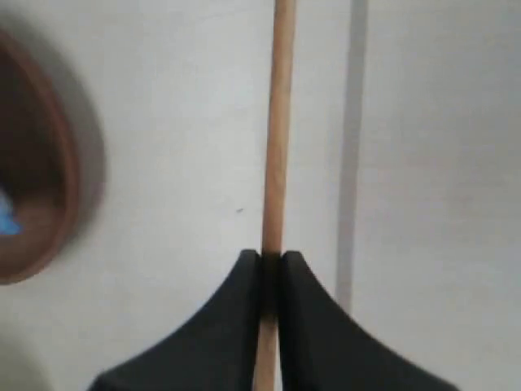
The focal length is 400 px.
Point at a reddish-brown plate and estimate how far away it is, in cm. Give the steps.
Pixel: (38, 156)
Endpoints: (39, 68), (39, 270)
Apparent size = 270 - 68 = 202 px
True size ≈ 9.9 cm
Distance = focal length × true size / apparent size = 400 × 9.9 / 202 = 19.6 cm
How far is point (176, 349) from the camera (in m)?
0.067
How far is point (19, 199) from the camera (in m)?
0.199
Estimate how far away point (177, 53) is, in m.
0.165
